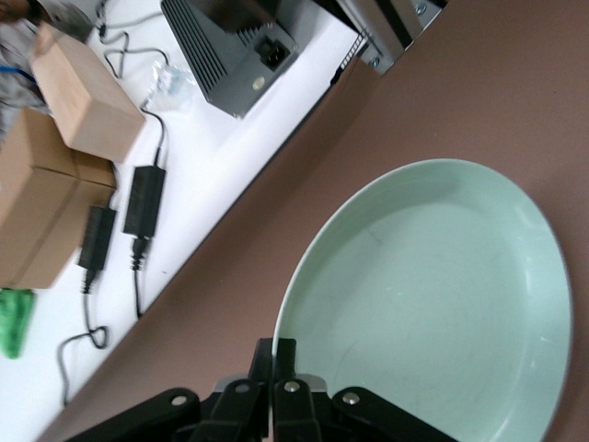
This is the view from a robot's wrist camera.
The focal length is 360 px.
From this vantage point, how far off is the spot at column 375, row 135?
approximately 0.33 m

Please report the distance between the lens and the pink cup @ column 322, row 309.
I can't see the pink cup here.

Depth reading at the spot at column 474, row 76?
approximately 0.29 m

